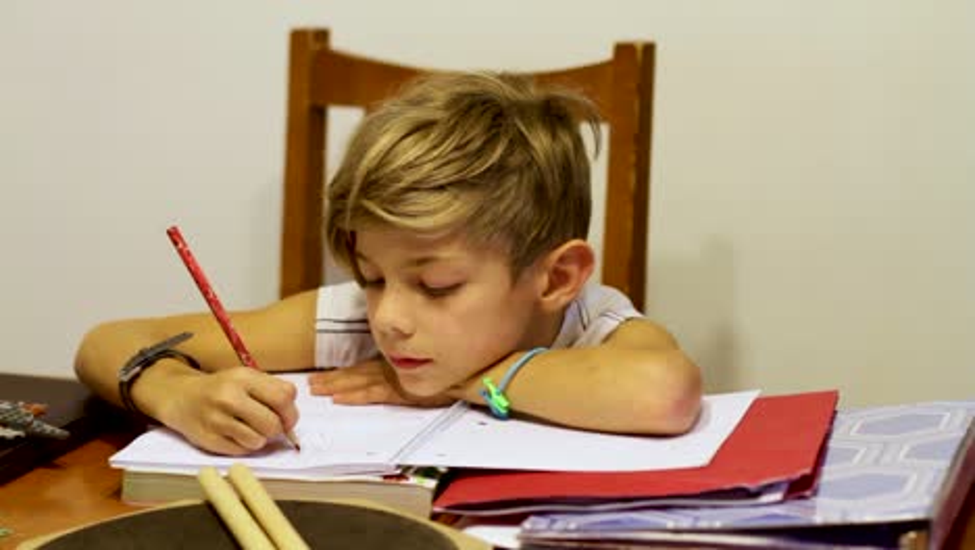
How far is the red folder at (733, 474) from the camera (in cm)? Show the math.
Edge pixels: (448, 476), (826, 441)
Real size ≈ 22.0 cm
Size in the image = √((826 − 448)² + (476 − 441)²) = 380 px
Focal length ≈ 2290 px
Distance from the camera = focal length × real size / size in the image = 2290 × 22.0 / 380 = 132.6 cm
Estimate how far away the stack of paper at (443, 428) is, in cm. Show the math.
Edge pixels: (146, 432), (717, 453)
Real size ≈ 35.2 cm
Size in the image = √((717 − 146)² + (453 − 432)²) = 571 px
Distance from the camera = focal length × real size / size in the image = 2290 × 35.2 / 571 = 141.2 cm
